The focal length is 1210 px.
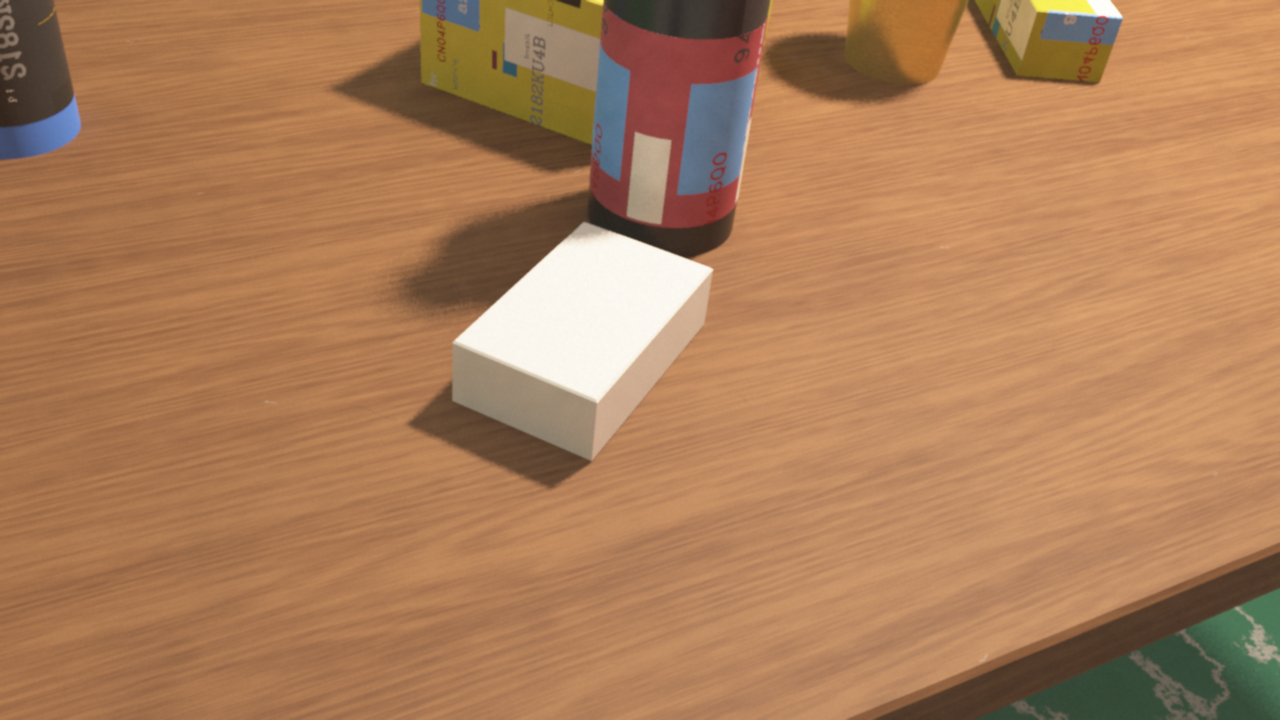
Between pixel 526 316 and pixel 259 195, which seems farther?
pixel 259 195

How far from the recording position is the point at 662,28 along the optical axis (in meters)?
0.437

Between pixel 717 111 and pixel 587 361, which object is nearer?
pixel 587 361

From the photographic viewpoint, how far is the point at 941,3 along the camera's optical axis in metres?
0.615

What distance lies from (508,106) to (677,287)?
18.5 centimetres

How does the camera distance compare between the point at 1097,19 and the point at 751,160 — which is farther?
the point at 1097,19

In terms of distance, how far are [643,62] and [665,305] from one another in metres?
0.093

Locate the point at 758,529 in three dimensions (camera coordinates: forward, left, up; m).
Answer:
(0.386, -0.038, -0.054)

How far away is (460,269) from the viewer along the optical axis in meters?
0.480

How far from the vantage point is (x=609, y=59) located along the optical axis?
1.511 ft

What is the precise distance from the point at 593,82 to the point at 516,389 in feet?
0.653

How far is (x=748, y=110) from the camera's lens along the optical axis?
1.561 ft

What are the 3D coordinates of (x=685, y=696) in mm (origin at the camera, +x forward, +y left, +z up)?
(334, -13, -93)

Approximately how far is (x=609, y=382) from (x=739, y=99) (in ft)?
0.451

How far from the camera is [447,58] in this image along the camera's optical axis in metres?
0.580

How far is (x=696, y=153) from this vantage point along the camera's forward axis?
46.9cm

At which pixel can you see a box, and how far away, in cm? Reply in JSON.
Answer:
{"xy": [581, 339], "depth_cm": 40.8}

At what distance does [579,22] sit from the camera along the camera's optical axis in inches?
20.95
